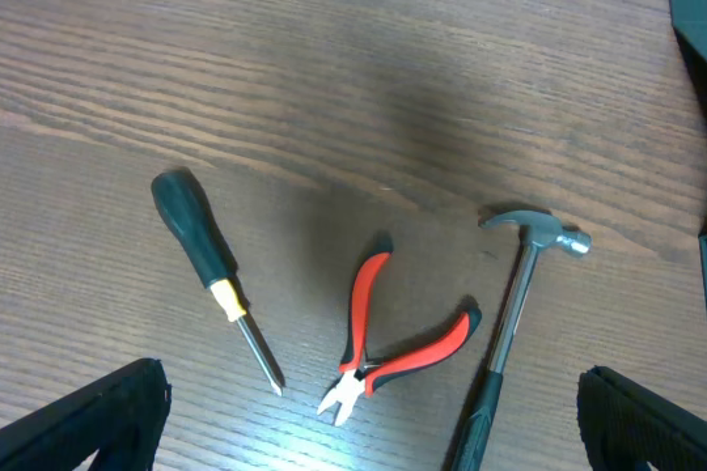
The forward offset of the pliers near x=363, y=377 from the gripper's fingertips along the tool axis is 11.6cm.
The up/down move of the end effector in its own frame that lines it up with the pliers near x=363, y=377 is 11.1cm down.
